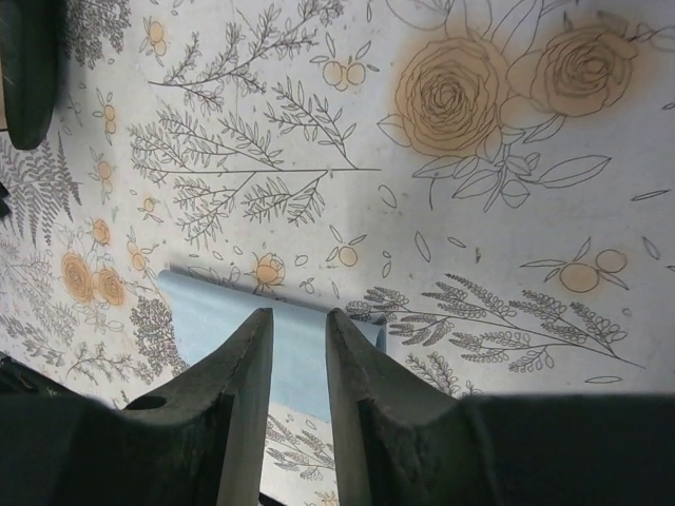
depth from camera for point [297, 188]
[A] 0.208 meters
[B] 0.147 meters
A
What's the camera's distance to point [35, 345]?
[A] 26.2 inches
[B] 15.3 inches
B
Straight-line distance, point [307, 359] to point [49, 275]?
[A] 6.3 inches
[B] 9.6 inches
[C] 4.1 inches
B
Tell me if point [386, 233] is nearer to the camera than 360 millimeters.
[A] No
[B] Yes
B
